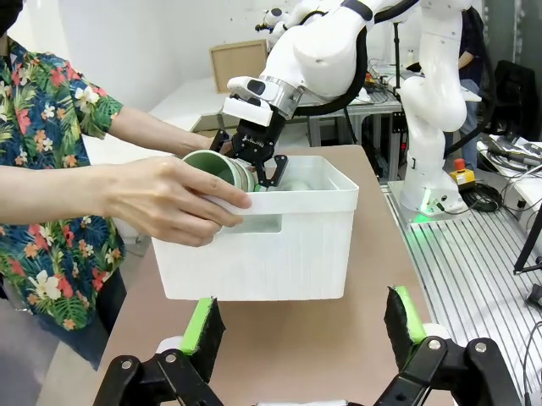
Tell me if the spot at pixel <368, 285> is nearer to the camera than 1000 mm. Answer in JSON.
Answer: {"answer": true}
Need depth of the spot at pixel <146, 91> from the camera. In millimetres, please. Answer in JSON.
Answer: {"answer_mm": 2461}
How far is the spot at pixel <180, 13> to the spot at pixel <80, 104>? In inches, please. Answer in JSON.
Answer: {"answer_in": 120.1}
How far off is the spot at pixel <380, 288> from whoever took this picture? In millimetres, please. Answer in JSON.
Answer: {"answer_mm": 544}
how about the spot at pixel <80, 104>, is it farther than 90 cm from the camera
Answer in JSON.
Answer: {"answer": false}
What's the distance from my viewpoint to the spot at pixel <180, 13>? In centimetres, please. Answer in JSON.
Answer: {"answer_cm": 286.9}
